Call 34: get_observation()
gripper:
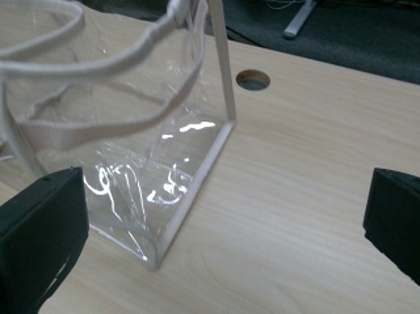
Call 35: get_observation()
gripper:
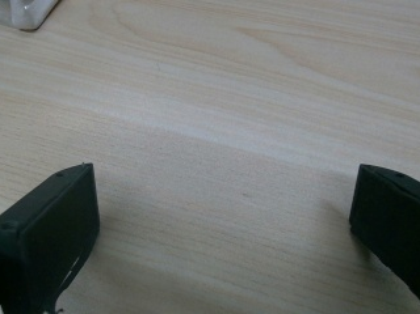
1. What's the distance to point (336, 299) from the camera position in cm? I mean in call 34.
approx. 24.6 cm
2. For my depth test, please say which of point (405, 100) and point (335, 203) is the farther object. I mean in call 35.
point (405, 100)
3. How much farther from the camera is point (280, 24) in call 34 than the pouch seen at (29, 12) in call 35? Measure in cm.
161.9 cm
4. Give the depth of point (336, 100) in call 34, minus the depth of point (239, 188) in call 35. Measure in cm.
28.7 cm
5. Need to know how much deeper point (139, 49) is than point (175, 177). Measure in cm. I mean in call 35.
approx. 3.1 cm
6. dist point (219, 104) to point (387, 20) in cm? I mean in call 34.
approx. 197.1 cm
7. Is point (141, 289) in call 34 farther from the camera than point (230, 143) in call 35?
yes
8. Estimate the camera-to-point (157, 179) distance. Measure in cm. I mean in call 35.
approx. 10.8 cm
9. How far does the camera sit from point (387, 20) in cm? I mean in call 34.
approx. 182.0 cm
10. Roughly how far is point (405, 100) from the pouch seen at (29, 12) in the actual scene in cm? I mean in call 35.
approx. 18.7 cm
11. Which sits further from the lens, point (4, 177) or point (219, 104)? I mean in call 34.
point (219, 104)
